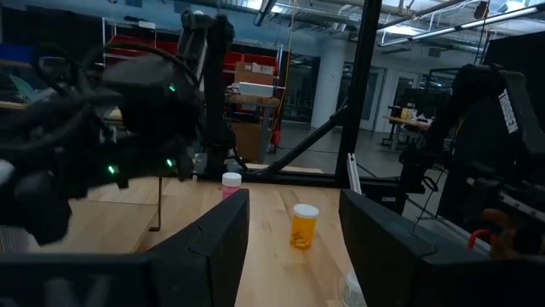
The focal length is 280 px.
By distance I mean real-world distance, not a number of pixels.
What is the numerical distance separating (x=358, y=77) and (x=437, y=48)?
4.96m

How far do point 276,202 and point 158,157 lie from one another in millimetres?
397

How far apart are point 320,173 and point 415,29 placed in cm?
487.2

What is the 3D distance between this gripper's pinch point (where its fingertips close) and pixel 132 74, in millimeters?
236

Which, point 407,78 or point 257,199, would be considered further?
point 407,78

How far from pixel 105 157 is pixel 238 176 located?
0.30 metres

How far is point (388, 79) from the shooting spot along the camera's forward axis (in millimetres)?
4685

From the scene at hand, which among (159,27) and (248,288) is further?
(159,27)

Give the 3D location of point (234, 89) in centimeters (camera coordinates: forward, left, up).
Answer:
(260.2, 37.7, 62.3)

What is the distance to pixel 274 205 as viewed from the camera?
64.6cm

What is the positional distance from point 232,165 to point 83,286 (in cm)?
74.6

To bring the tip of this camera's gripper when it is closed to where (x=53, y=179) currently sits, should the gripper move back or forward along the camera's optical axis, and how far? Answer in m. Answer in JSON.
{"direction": "forward", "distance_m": 0.121}

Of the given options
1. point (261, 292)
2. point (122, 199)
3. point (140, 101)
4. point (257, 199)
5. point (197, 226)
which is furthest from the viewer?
point (257, 199)

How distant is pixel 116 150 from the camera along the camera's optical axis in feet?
0.94

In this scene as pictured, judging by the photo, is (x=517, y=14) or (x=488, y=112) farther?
(x=517, y=14)

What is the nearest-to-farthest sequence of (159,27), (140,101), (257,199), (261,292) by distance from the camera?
(140,101), (261,292), (257,199), (159,27)

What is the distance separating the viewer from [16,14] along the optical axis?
3.83 metres

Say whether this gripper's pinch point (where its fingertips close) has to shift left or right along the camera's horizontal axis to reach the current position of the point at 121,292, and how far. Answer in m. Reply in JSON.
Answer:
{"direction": "left", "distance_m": 0.029}

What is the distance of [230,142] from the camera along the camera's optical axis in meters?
0.73

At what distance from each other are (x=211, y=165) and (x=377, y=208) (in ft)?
2.25

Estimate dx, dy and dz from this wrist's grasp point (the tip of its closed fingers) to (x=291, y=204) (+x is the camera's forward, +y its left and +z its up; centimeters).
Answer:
(55.4, -3.1, -9.7)

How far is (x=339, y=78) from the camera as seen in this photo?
488.9 cm

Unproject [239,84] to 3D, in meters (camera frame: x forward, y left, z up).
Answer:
(2.600, 0.329, 0.670)

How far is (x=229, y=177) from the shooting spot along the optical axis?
56.2 cm

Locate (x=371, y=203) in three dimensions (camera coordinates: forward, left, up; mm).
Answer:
(91, -32, -16)

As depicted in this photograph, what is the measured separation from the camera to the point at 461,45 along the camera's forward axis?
468.6 centimetres

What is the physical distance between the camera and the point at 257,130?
2720mm
